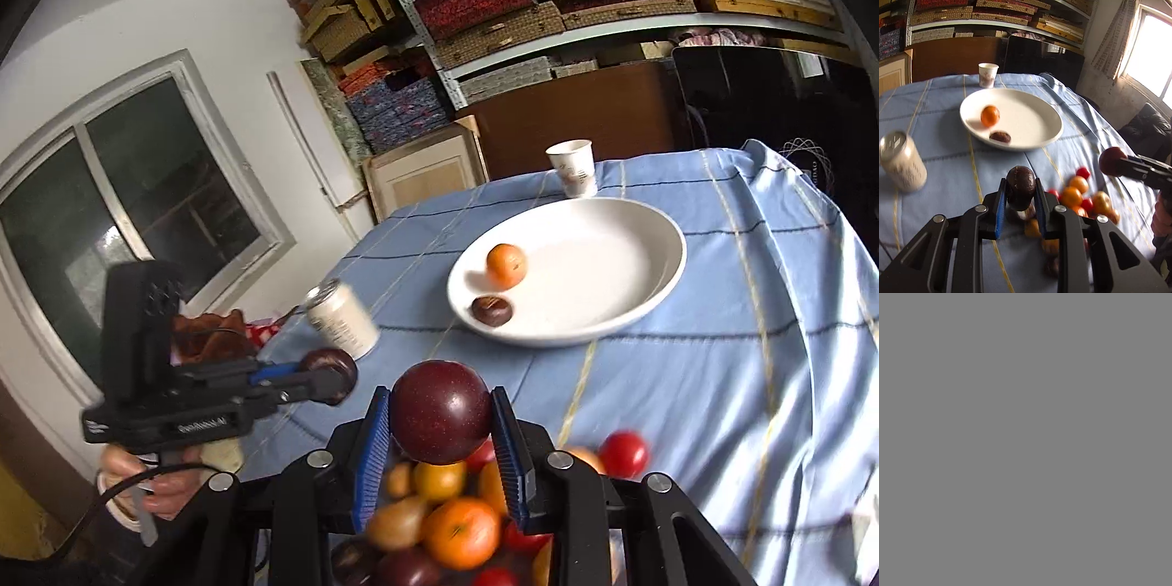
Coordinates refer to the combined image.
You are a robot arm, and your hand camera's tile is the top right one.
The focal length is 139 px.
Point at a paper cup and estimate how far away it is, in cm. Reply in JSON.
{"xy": [987, 74], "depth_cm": 42.1}
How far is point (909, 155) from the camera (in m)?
0.14
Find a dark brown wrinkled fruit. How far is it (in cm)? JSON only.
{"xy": [1021, 183], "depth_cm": 10.5}
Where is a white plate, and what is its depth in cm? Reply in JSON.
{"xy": [1037, 126], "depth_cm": 35.7}
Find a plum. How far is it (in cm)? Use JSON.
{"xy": [1112, 161], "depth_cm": 13.1}
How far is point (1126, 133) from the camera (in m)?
1.00
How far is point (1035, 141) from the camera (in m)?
0.31
